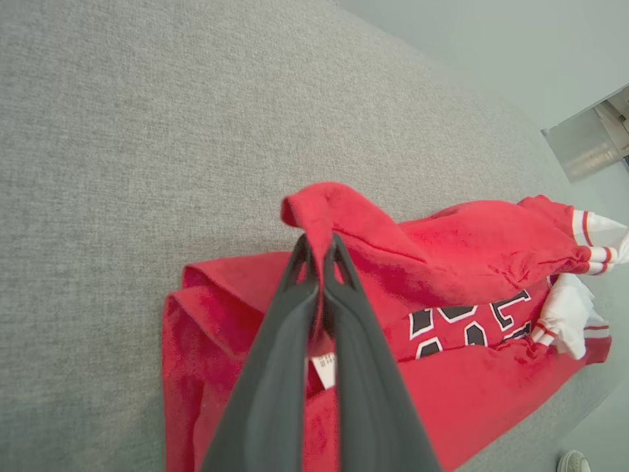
straight-line distance the surface at (x=215, y=204) to the garment @ (x=464, y=250): 6.4 inches.
estimated 3D distance, the surface at (x=371, y=215) to the surface at (x=403, y=25): 29.8 inches.
farther object (the surface at (x=371, y=215) | the surface at (x=272, y=248)): The surface at (x=272, y=248).
more remote of the garment @ (x=464, y=250) and the surface at (x=205, y=166): The garment @ (x=464, y=250).
more distant: the surface at (x=215, y=204) or the surface at (x=619, y=40): The surface at (x=619, y=40).
